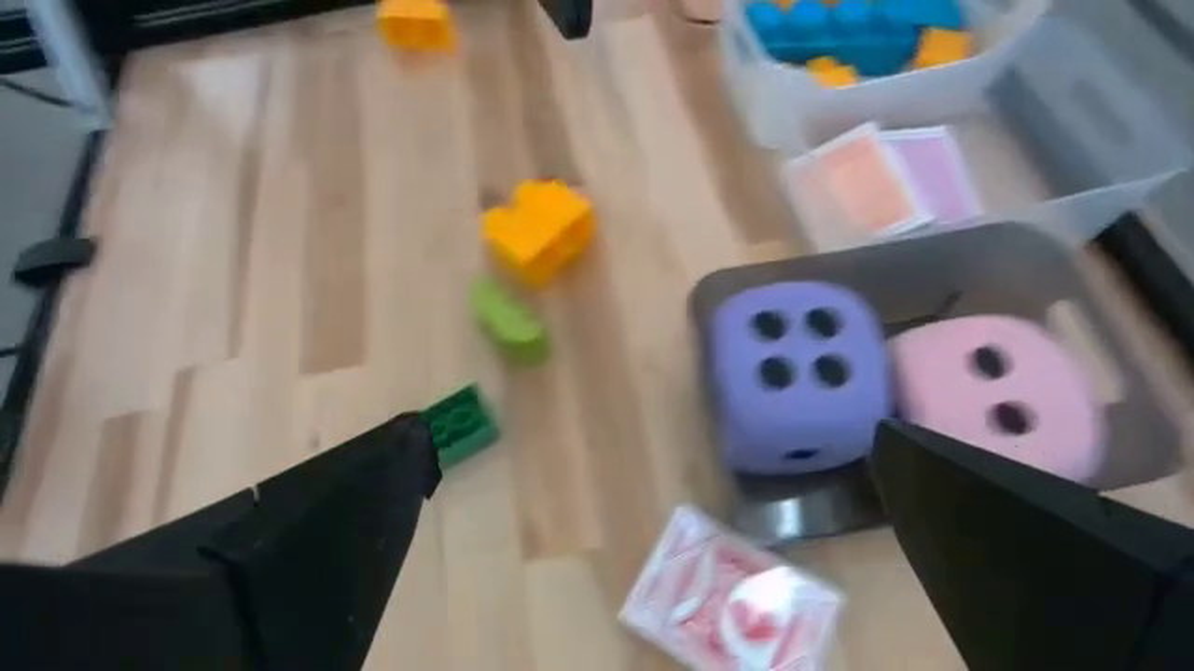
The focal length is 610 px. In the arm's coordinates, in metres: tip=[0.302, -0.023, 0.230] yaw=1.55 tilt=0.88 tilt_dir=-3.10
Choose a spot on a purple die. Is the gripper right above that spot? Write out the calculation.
Purple die: at (803, 375)
Where the gripper would land: (651, 600)
Gap right in the picture ≈ 0.073 m
Gap up in the picture ≈ 0.090 m
Picture right, in the arm's axes = (cos(yaw), sin(yaw)) = (cos(1.55), sin(1.55)) = (0.021, 1.000)
Picture up, in the arm's axes = (-sin(yaw), cos(yaw)) = (-1.000, 0.021)
Move = gap right * picture right + gap up * picture up = 0.073 * (0.021, 1.000) + 0.090 * (-1.000, 0.021) = (-0.088, 0.075) m
Goal = tip + move = (0.302, -0.023) + (-0.088, 0.075) = (0.214, 0.052) m
Length of the move = sqrt((-0.088)^2 + 0.075^2) = 0.116 m
Lined up (within 0.02 m)? 0.116 >= 0.02, so no
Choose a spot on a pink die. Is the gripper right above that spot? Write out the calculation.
Pink die: at (993, 383)
Where the gripper would land: (651, 600)
Gap right in the picture ≈ 0.157 m
Gap up in the picture ≈ 0.082 m
Picture right, in the arm's axes = (cos(yaw), sin(yaw)) = (cos(1.55), sin(1.55)) = (0.021, 1.000)
Picture up, in the arm's axes = (-sin(yaw), cos(yaw)) = (-1.000, 0.021)
Move = gap right * picture right + gap up * picture up = 0.157 * (0.021, 1.000) + 0.082 * (-1.000, 0.021) = (-0.079, 0.159) m
Goal = tip + move = (0.302, -0.023) + (-0.079, 0.159) = (0.223, 0.136) m
Length of the move = sqrt((-0.079)^2 + 0.159^2) = 0.178 m
Lined up (within 0.02 m)? 0.178 >= 0.02, so no
